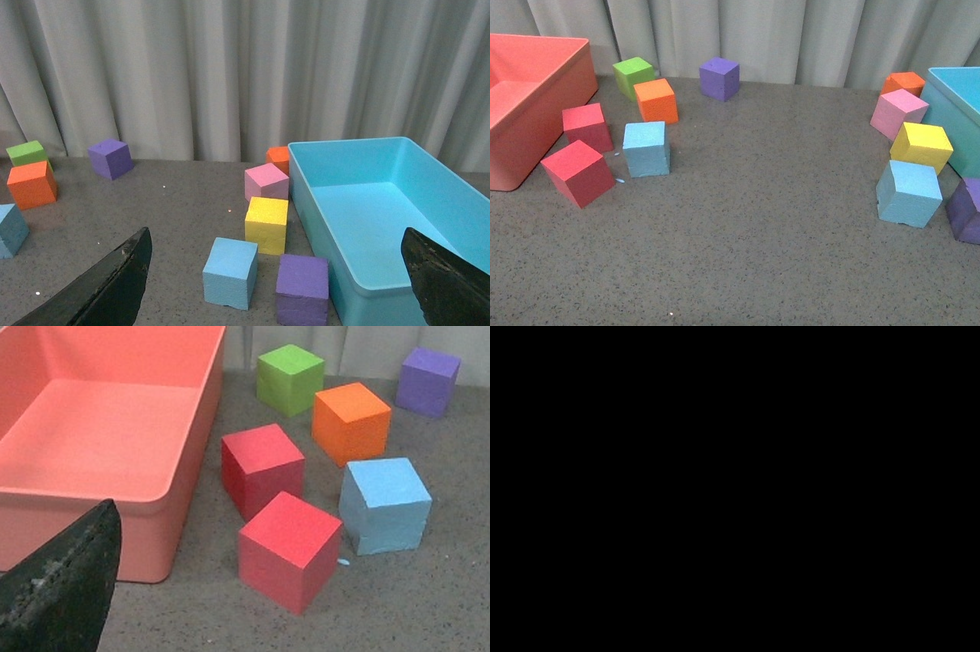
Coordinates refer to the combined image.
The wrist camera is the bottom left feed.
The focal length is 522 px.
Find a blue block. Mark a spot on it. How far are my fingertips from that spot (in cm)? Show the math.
Where the fingertips would meet: at (331, 534), depth ≈ 10.2 cm
Blue block: at (387, 505), depth ≈ 42.9 cm
Ahead = object depth - fingertip depth = 42.9 - 10.2 = 32.7 cm
Right of the fingertips ≈ 7.5 cm
Down from the fingertips ≈ 4.5 cm
Total distance = sqrt(ahead^2 + right^2 + down^2) = sqrt(32.7^2 + 7.5^2 + 4.5^2) = 33.8 cm
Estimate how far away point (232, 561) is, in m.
0.447
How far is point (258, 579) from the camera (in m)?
0.413
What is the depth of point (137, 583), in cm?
42.3
